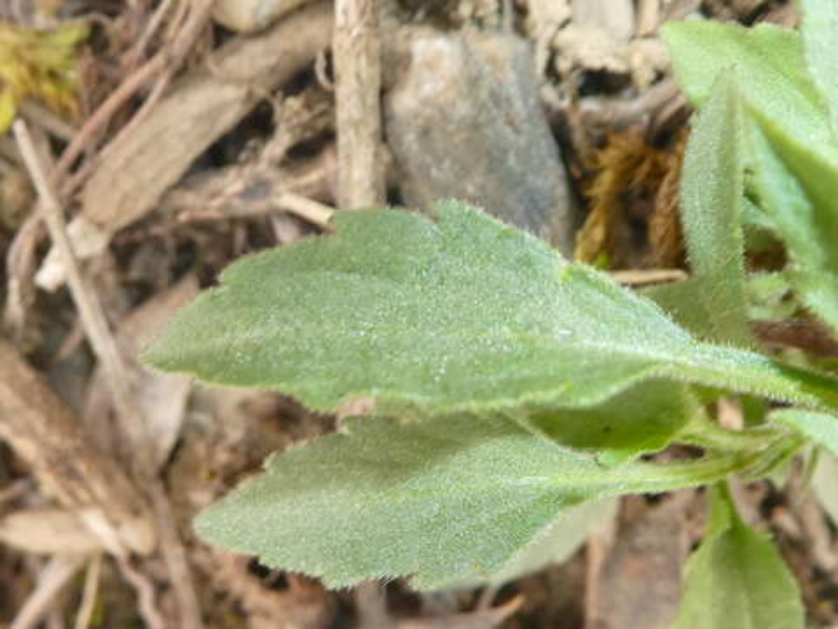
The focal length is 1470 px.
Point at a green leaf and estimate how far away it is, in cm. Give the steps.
Pixel: (421, 500)
Opposite edges: (196, 526), (751, 458)
Apparent size = √((751 − 196)² + (526 − 458)²) = 559 px
Real size ≈ 3.2 cm
Depth = focal length × real size / apparent size = 1470 × 3.2 / 559 = 8.4 cm
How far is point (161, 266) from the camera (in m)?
0.111
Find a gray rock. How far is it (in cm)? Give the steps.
Pixel: (475, 130)
Opposite edges: (404, 37), (570, 252)
Apparent size = √((570 − 404)² + (252 − 37)²) = 272 px
Real size ≈ 1.8 cm
Depth = focal length × real size / apparent size = 1470 × 1.8 / 272 = 9.7 cm
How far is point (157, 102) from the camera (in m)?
0.103
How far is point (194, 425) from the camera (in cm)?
11.6
